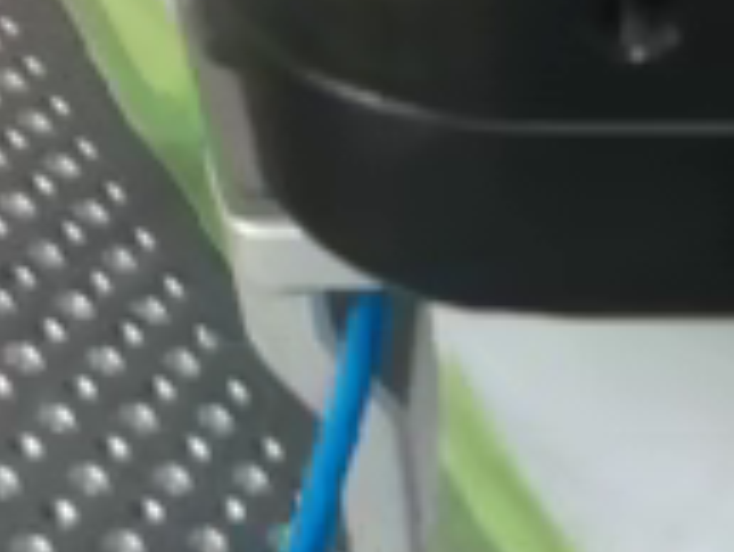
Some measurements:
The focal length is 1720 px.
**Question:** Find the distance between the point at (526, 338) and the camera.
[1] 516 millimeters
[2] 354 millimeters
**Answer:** [1] 516 millimeters

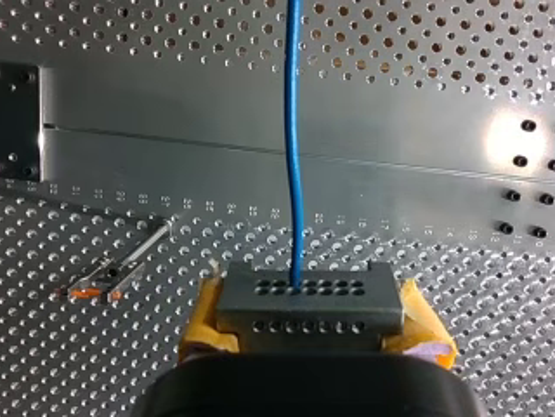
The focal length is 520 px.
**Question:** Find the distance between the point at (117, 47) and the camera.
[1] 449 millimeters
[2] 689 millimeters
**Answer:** [1] 449 millimeters

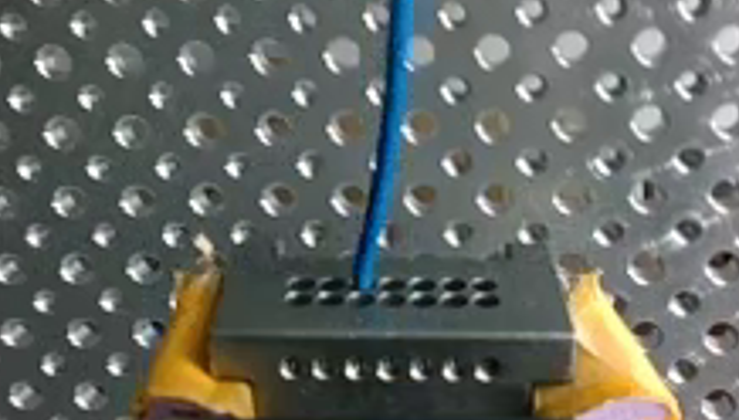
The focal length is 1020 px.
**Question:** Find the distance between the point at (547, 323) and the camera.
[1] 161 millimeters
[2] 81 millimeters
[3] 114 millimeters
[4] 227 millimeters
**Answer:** [3] 114 millimeters

